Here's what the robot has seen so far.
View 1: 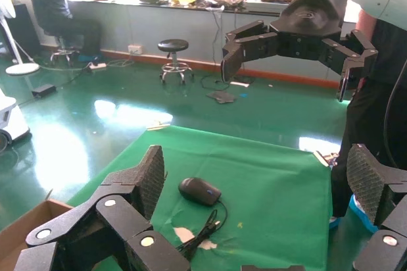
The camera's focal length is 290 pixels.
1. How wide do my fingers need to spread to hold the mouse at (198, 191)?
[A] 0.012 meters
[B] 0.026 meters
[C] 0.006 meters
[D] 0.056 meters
D
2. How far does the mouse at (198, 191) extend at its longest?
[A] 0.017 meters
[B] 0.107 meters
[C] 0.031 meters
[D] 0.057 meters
B
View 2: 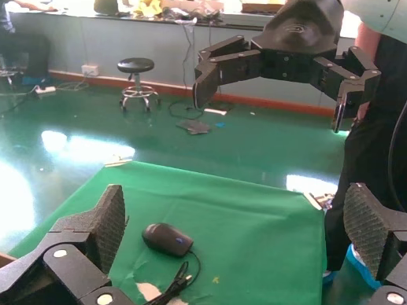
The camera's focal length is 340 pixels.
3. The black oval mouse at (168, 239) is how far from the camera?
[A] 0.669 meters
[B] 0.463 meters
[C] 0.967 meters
A
